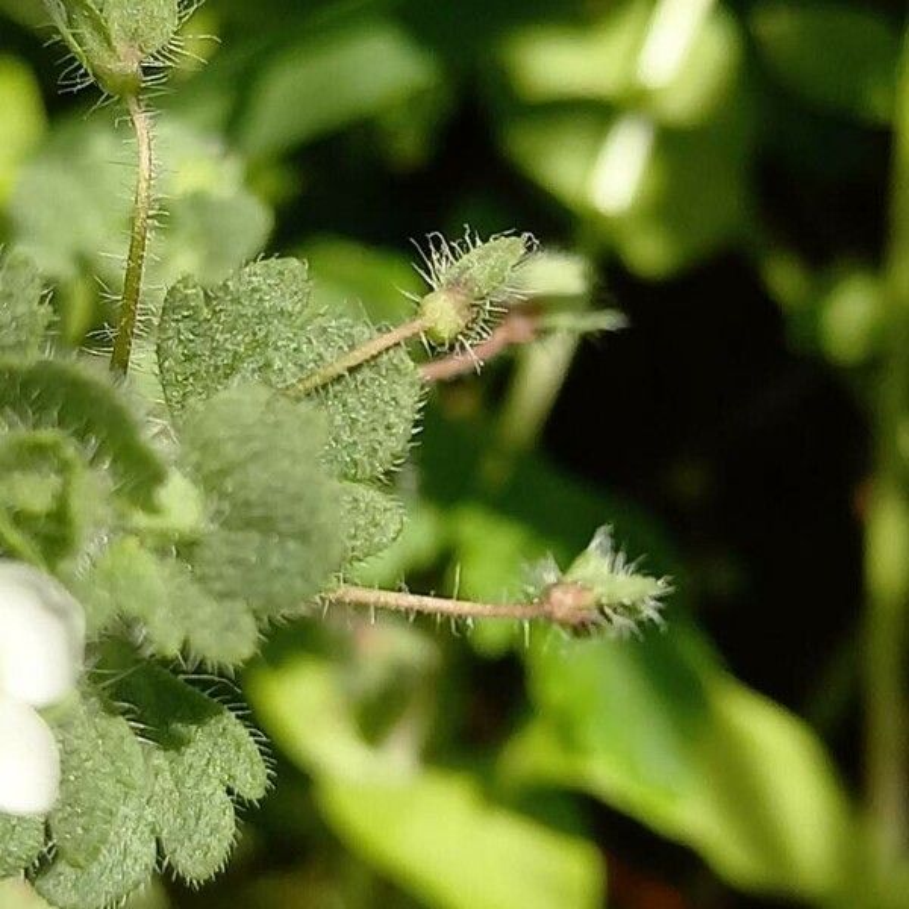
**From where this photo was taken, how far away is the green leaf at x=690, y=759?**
16.3 cm

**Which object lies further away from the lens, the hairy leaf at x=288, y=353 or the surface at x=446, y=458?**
The surface at x=446, y=458

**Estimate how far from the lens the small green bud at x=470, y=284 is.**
10.9 cm

